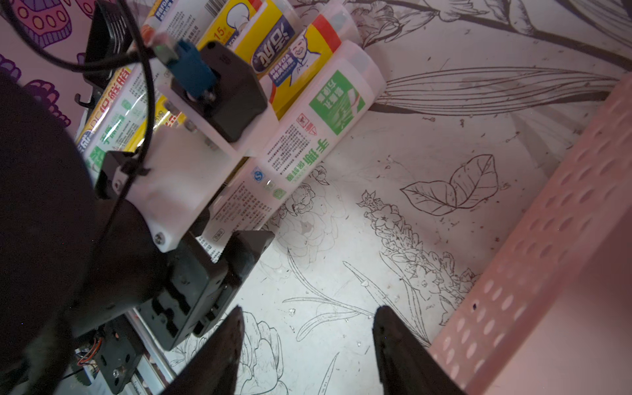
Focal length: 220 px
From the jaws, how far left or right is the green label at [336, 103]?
1.8 cm to the right
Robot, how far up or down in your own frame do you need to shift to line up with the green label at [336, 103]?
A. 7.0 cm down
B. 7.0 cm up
B
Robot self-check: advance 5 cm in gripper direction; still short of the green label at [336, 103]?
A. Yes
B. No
A
